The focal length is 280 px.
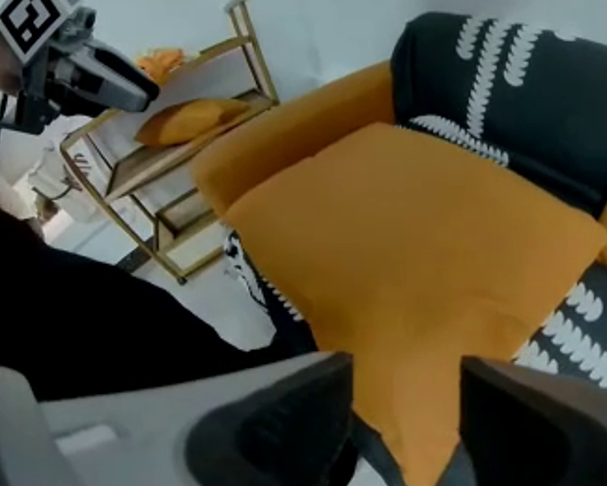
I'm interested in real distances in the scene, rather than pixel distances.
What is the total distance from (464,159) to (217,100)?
2.668 ft

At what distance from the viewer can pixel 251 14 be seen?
3.105 feet

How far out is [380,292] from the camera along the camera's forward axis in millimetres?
291

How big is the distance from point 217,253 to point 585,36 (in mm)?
1287

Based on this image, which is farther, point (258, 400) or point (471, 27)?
point (471, 27)

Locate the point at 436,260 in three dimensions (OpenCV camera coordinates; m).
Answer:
(0.143, 0.022, 0.285)

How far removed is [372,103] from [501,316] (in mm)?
600

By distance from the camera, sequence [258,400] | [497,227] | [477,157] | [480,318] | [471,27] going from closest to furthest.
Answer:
[258,400]
[480,318]
[497,227]
[477,157]
[471,27]

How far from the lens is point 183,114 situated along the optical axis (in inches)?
34.96

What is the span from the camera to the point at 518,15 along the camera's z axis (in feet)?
1.099

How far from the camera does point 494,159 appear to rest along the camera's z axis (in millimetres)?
464

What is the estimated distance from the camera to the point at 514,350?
21.8 cm

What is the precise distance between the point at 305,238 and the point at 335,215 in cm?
5.2

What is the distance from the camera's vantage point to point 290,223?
43.1cm

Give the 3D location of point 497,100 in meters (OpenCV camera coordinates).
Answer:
(0.368, -0.290, 0.422)

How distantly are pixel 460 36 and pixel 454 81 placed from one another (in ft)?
0.333

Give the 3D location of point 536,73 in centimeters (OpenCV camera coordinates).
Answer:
(39.4, -30.9, 32.8)

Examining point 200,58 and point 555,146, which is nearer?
point 555,146

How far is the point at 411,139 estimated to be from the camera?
0.444 m

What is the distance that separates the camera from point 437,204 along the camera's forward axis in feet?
1.089

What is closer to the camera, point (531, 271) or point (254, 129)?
point (531, 271)

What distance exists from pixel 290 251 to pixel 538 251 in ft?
1.043

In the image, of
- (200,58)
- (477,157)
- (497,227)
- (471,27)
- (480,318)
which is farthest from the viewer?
(200,58)
